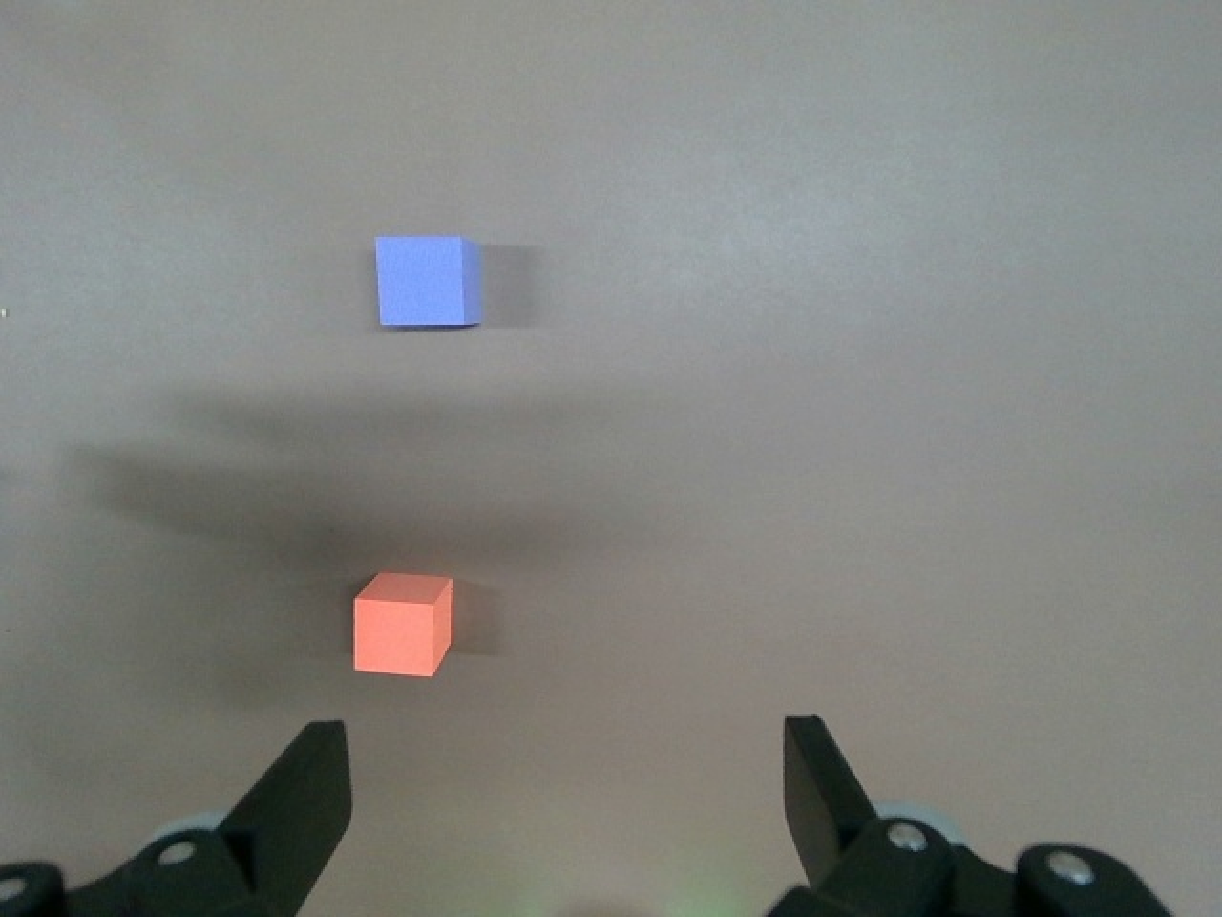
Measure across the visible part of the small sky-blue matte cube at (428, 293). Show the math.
Physical size ≈ 5.9 cm
Opposite edges: (428, 237), (428, 325)
Size in pixels = 325 - 237 = 88 px
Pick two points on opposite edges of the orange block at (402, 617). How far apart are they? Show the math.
Physical size ≈ 7.9 cm
Opposite edges: (399, 672), (405, 573)
Size in pixels = sqrt((405 - 399)^2 + (672 - 573)^2) = 99 px
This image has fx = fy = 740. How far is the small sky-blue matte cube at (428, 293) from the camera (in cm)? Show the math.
Depth = focal length * physical size / size in pixels = 740 * 5.9 / 88 = 49.6 cm
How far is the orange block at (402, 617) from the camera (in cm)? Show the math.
Depth = focal length * physical size / size in pixels = 740 * 7.9 / 99 = 59.1 cm
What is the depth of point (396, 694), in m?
0.644
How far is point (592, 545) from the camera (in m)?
0.609
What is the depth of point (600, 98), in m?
0.534
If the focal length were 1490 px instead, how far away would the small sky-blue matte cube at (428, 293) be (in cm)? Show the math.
Depth = focal length * physical size / size in pixels = 1490 * 5.9 / 88 = 99.9 cm
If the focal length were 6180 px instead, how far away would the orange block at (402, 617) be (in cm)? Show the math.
Depth = focal length * physical size / size in pixels = 6180 * 7.9 / 99 = 493.2 cm
